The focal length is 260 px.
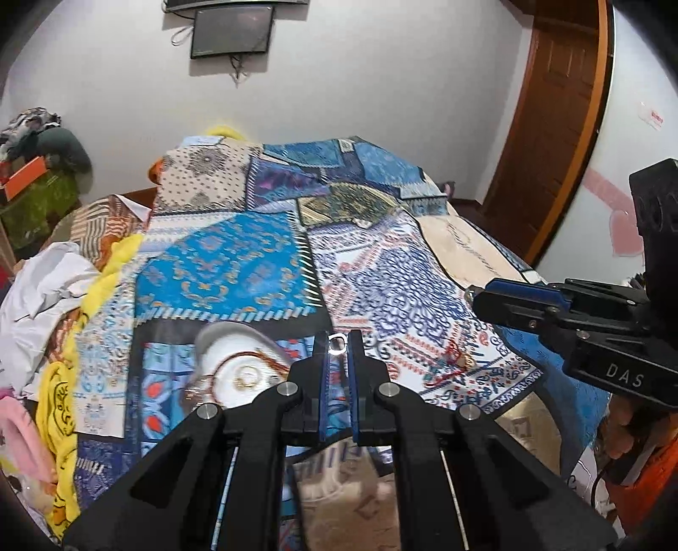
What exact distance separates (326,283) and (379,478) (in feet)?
0.74

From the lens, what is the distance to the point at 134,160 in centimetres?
103.1

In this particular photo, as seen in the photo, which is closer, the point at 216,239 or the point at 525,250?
the point at 216,239

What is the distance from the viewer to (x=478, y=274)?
0.33 m

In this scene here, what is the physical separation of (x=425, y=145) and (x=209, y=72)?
1462mm

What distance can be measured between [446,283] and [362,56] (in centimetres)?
145.9

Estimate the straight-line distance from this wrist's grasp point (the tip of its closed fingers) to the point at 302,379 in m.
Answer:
0.04

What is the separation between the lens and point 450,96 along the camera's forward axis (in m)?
1.37

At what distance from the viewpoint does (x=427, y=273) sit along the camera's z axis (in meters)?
0.29

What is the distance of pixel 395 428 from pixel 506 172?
2269 mm

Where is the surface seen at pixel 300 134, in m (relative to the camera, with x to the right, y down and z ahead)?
(-0.228, -0.799, 1.332)

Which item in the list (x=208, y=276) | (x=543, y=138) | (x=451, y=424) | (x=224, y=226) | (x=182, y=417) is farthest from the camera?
(x=543, y=138)

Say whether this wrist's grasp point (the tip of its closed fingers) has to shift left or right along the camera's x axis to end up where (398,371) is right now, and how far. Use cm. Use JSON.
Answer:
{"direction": "right", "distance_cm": 4.7}

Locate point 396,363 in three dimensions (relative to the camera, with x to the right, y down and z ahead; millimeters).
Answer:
(46, 73, 199)

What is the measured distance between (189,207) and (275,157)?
0.29 m

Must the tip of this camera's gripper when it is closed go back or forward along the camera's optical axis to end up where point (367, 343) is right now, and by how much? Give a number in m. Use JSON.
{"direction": "forward", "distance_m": 0.081}

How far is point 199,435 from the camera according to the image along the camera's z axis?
0.06 metres

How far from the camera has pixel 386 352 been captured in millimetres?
204

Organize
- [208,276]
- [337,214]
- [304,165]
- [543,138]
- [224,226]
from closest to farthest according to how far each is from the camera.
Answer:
[208,276]
[224,226]
[337,214]
[304,165]
[543,138]

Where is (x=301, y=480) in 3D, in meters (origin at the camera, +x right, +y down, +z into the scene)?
(-0.027, 0.146, 0.139)

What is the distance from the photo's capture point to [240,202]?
53.4 cm

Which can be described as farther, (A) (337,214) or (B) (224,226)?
(A) (337,214)

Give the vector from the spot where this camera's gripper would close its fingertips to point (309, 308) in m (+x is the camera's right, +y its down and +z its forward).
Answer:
(-0.033, 0.004, 0.151)

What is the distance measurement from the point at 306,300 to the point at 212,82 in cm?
135.9

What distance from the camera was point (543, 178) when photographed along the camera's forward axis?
1.33m

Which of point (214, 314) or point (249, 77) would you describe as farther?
point (249, 77)

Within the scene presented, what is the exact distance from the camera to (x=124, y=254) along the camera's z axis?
1.271 feet
